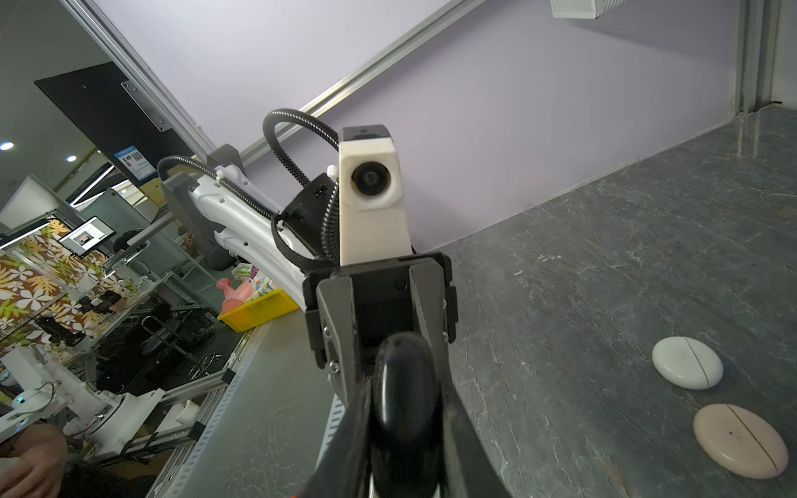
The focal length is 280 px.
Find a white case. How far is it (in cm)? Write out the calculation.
Pixel: (686, 363)
Opposite edges: (676, 385), (698, 340)
Span in the image = √((698 - 676)² + (385 - 340)²) = 50 px
Physical span ≈ 4.9 cm
Distance = focal length · physical span / span in the image = 280 · 4.9 / 50 = 27.4 cm
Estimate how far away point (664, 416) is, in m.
0.27
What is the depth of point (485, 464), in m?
0.06
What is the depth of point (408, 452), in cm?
7.7
